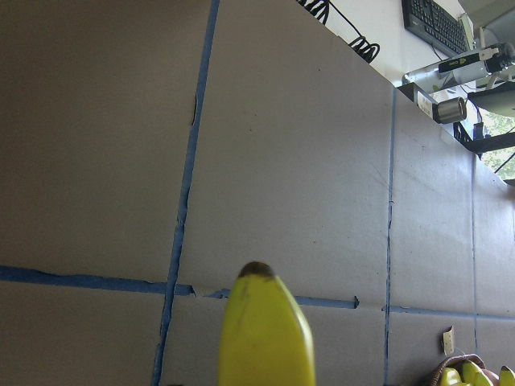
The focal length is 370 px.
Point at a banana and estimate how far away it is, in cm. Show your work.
Location: (265, 341)
Opposite edges: (223, 324), (307, 324)
Span in the image = 307 − 223 = 84 px
Actual span ≈ 3.0 cm
Depth = focal length × actual span / span in the image = 370 × 3.0 / 84 = 13.2 cm
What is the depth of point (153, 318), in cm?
32.9
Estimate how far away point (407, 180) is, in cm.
69.1
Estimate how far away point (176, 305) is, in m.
0.345
